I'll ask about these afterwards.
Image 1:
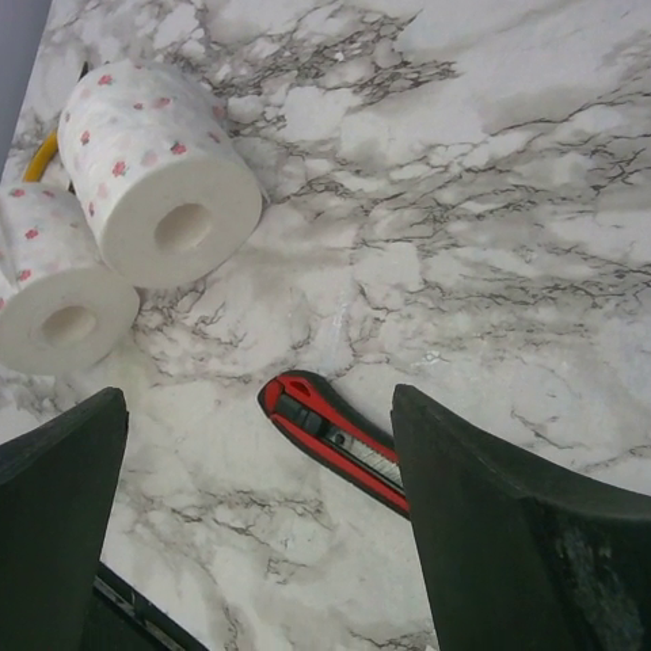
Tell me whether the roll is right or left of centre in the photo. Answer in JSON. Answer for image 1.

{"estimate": "left"}

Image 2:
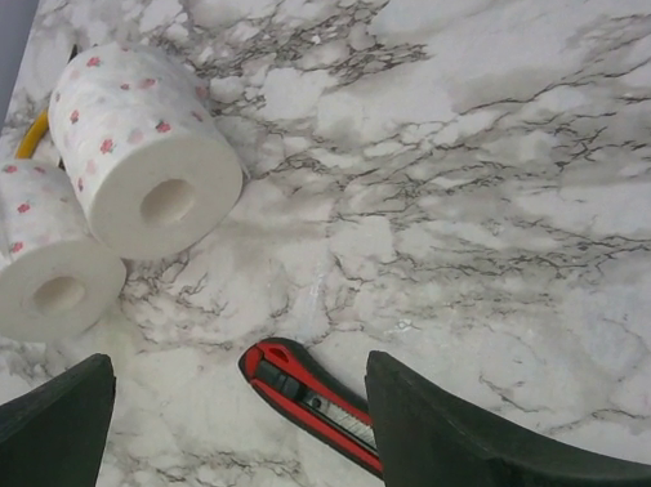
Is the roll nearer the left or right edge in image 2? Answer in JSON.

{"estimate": "left"}

